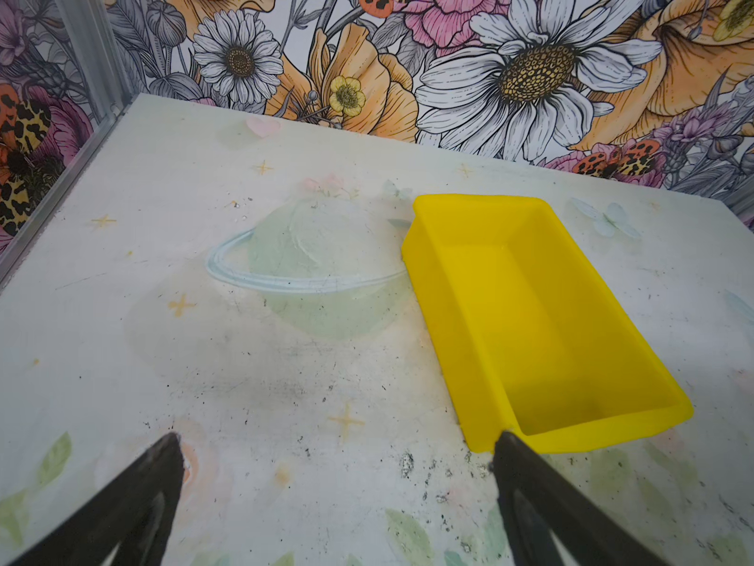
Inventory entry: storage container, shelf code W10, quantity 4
Should you shift left or right to be lined up with the bin near (535, 318)?
Answer: Relative to the end effector, the bin near (535, 318) falls on the right.
Still short of the bin near (535, 318) after the jaws advance 0.1 m straight ahead? Write 1 for yes and 0 for no.
Answer: 1
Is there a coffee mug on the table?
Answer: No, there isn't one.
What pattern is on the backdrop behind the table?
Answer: It has a pattern of large illustrated flowers, including white daisies and orange blooms.
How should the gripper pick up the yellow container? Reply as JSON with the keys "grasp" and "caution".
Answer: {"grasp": "pinch one of the side walls at the rim, with a finger on each side of the wall", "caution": "lift slowly and keep it level so it does not tip or slip"}
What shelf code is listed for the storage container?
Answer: The shelf code listed is W10.
